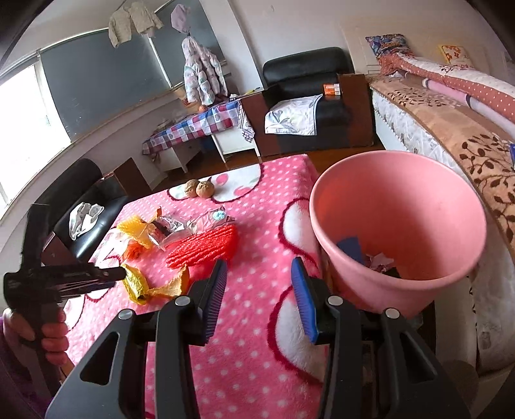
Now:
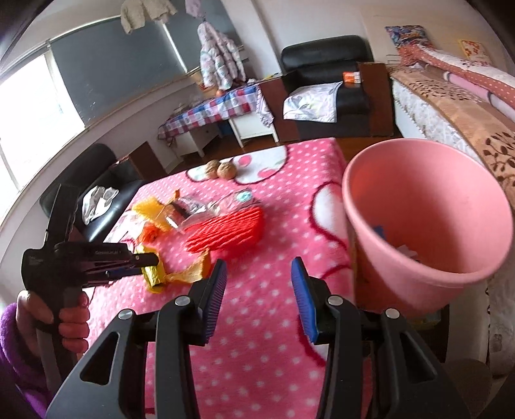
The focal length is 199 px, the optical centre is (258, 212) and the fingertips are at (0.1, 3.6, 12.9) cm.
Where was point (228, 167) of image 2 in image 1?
[205, 186]
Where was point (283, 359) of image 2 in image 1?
[255, 364]
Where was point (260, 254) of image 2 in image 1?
[234, 268]
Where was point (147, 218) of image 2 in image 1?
[131, 236]
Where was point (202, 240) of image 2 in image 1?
[181, 256]
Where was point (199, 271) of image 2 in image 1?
[179, 285]
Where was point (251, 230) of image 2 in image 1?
[224, 247]
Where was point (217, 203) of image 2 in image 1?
[195, 221]
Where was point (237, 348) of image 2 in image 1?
[214, 354]
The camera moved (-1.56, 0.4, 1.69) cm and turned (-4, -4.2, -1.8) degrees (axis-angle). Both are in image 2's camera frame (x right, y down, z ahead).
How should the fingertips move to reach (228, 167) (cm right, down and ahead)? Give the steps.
Same point in image 1: (205, 186)
Lens distortion: small
Without the rotation = (205, 186) rotated by (4, 4.2, 1.8) degrees = (221, 171)
Parallax in x = 221 - 228 = -7 px, too small to triangulate
Depth by eye ≈ 34.5 cm
Right of the camera ≈ -5.4 cm
Down from the camera ≈ -8.1 cm
Offset = (right, down, depth) - fingertips = (-5.4, -8.1, 34.5) - (0.1, 3.6, 12.9) = (-5.5, -11.7, 21.6) cm
If I closed now, would that point be between the fingertips? no
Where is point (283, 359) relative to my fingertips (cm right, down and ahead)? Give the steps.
Same point in image 1: (255, 364)
Lens distortion: too large to triangulate
Depth by eye ≈ 12.2 cm
Right of the camera ≈ 1.9 cm
Down from the camera ≈ 11.3 cm
Offset = (right, down, depth) - fingertips = (1.9, 11.3, 12.2) - (0.1, 3.6, 12.9) = (1.8, 7.7, -0.7) cm
If I closed now, would that point be between the fingertips? no
